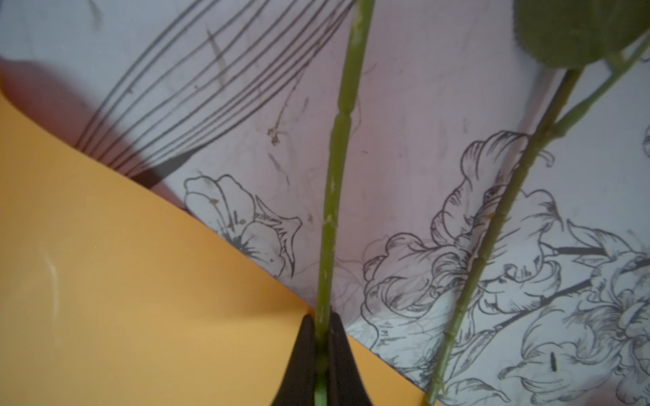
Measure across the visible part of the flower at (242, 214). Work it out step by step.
Real span ≈ 4.4 cm
Edge pixels: (192, 178), (293, 252)
Span in the image = √((293 − 192)² + (252 − 178)²) = 125 px
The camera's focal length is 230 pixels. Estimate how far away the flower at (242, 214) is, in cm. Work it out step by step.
Depth = focal length × real span / span in the image = 230 × 4.4 / 125 = 8.1 cm
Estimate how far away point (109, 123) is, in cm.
7.3
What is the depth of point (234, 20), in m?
0.070
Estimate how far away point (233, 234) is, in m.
0.085
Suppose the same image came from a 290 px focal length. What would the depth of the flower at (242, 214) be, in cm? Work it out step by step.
Depth = focal length × real span / span in the image = 290 × 4.4 / 125 = 10.2 cm
